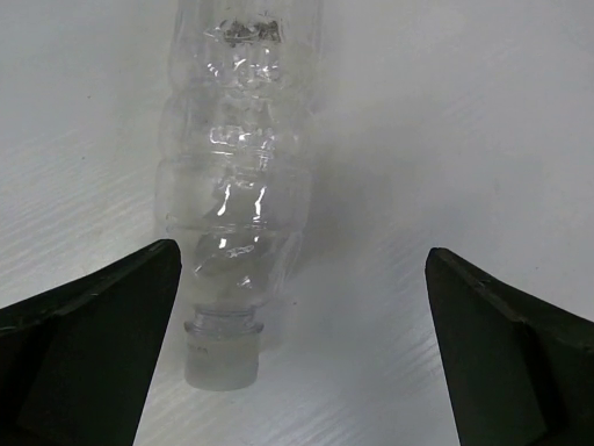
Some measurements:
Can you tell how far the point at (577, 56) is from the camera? Maybe 10.0 in.
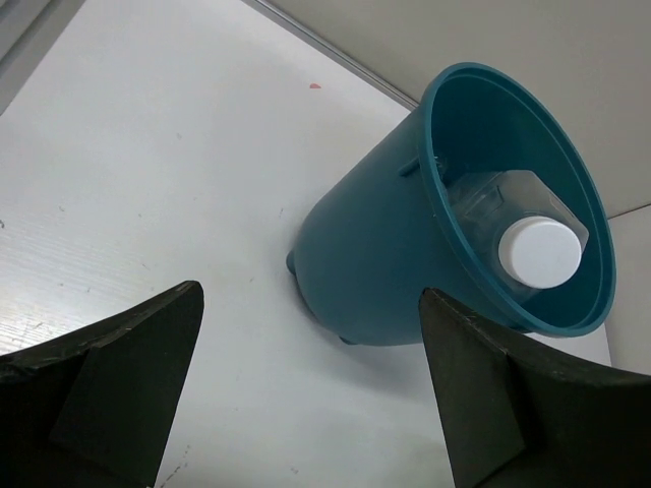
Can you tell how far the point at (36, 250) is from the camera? Maybe 14.3 in.
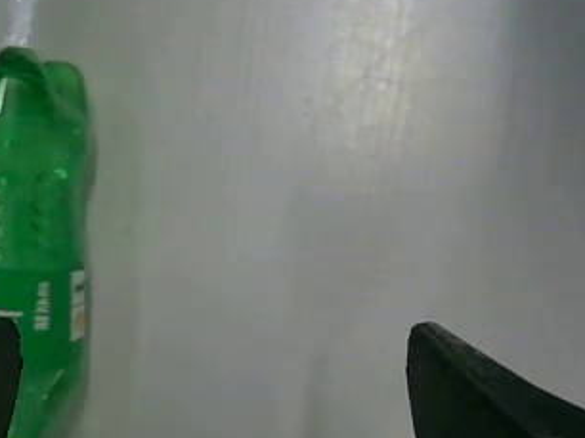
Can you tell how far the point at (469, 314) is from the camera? Maybe 10.5 in.
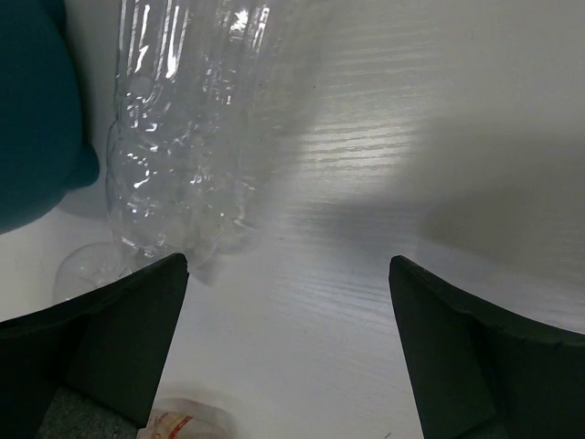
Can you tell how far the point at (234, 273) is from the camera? Maybe 9.0 in.
